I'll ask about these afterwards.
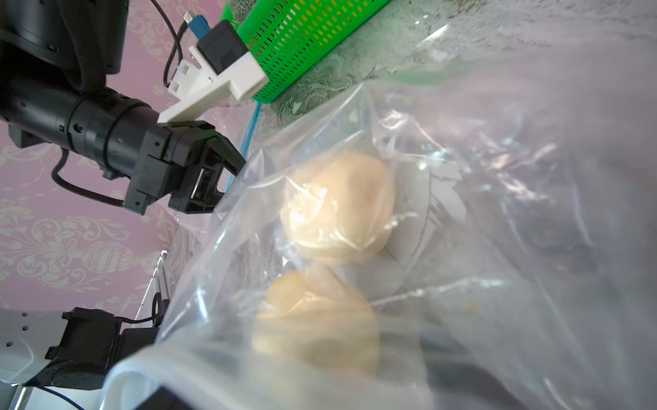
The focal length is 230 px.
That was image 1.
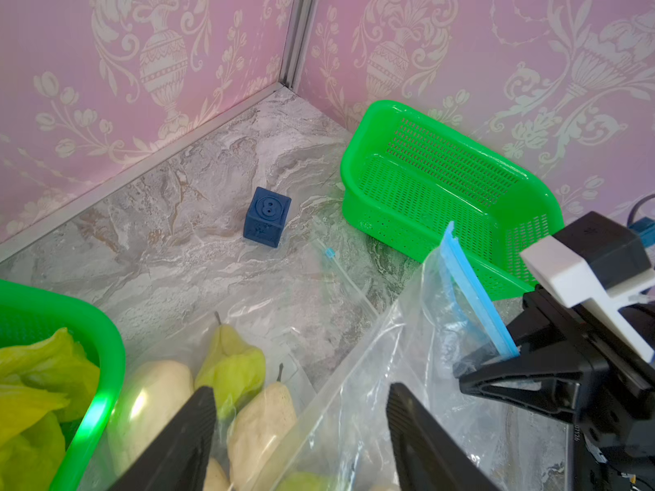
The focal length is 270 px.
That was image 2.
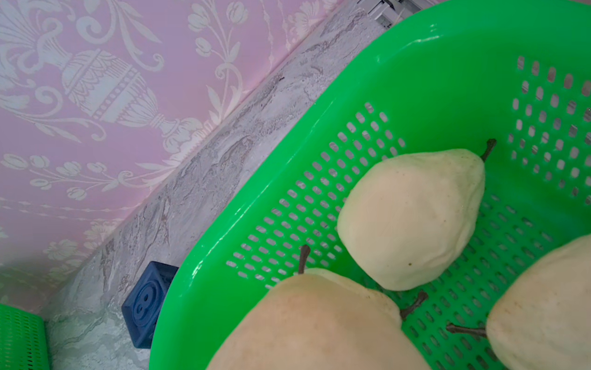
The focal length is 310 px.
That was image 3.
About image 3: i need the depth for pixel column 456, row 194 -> 5.9 inches
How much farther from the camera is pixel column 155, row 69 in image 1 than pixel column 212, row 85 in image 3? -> 5.3 inches
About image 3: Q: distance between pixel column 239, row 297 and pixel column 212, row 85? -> 11.7 inches
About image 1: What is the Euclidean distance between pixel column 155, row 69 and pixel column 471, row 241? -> 29.1 inches
